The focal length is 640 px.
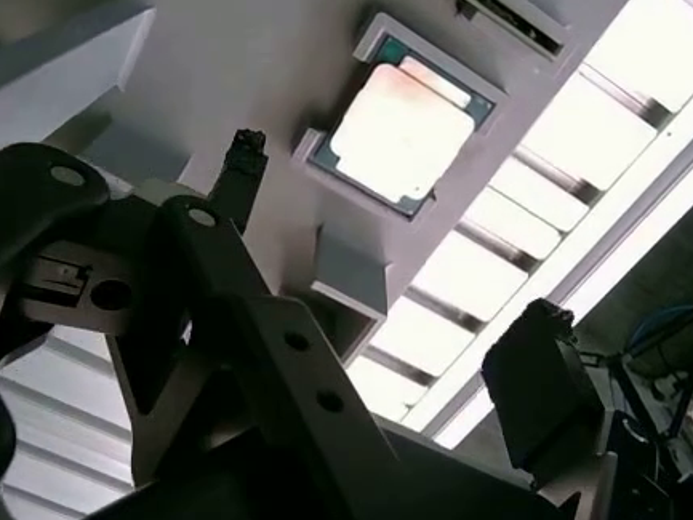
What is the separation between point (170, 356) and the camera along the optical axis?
0.102m

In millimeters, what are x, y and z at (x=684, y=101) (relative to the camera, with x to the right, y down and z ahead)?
(132, -62, 250)

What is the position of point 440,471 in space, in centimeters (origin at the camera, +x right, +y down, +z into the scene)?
(1.3, 2.8, 8.4)

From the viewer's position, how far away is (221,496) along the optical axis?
0.221 ft

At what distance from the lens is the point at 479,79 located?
9.05 inches

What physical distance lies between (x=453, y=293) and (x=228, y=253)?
8.16 inches

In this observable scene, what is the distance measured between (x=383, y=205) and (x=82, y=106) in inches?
4.49

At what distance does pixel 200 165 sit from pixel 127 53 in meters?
0.050

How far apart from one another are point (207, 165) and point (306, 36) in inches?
2.56

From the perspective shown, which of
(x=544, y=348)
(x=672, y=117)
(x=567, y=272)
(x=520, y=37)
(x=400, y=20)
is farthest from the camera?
(x=567, y=272)

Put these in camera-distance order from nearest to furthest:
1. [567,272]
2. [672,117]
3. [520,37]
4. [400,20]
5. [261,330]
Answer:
[261,330]
[520,37]
[400,20]
[672,117]
[567,272]

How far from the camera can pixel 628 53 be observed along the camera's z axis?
24.2 centimetres

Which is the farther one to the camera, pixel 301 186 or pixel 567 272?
pixel 567 272

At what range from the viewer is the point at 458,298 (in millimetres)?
297

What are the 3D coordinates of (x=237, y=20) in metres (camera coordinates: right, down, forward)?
(-0.039, -0.086, 0.231)

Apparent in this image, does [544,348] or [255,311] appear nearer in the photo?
[255,311]

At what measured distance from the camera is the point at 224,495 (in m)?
0.068

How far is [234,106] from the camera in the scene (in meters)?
0.247

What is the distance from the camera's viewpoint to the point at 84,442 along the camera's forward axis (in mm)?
347

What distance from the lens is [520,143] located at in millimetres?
260

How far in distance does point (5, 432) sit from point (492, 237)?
0.245m

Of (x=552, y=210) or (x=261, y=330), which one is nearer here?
(x=261, y=330)

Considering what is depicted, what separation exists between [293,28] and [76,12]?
0.078 m
